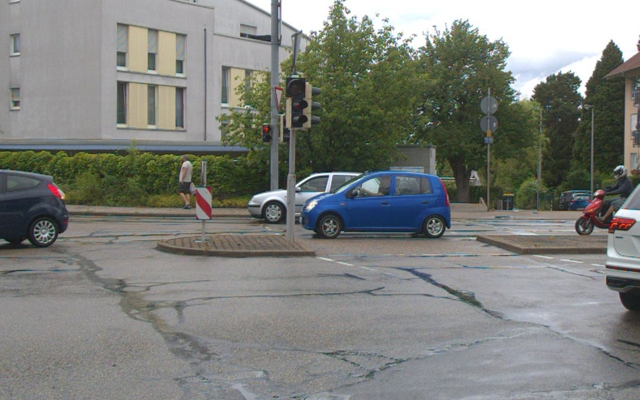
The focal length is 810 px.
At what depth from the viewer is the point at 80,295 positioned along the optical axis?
10.4m

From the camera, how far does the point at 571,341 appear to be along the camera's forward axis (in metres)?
7.81

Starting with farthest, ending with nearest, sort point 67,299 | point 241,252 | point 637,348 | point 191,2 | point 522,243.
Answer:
1. point 191,2
2. point 522,243
3. point 241,252
4. point 67,299
5. point 637,348

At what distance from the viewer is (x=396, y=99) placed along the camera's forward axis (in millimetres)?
28660

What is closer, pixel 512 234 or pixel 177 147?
pixel 512 234

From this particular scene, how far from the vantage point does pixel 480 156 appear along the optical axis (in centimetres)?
5236

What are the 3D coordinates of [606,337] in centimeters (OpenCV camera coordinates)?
(287, 132, 813)

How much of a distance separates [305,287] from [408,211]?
24.9ft

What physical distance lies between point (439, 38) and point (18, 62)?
2567 centimetres

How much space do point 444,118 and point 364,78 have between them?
76.6 ft

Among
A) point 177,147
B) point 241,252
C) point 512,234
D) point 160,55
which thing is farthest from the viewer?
point 160,55

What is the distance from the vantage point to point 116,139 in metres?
40.9

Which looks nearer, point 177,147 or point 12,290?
point 12,290

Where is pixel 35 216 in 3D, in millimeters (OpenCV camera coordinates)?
(-5421, 296, 15608)

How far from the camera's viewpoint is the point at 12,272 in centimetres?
1271

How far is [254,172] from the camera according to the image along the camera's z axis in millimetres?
29344

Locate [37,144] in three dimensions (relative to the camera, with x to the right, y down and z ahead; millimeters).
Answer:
(-14391, -2669, 41565)

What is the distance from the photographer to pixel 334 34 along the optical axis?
90.9 feet

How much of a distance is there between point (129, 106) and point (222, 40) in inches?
311

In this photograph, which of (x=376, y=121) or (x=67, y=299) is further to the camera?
(x=376, y=121)

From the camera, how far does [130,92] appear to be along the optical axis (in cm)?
4163

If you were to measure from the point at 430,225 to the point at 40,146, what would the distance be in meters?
29.1

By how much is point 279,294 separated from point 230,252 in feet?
13.7
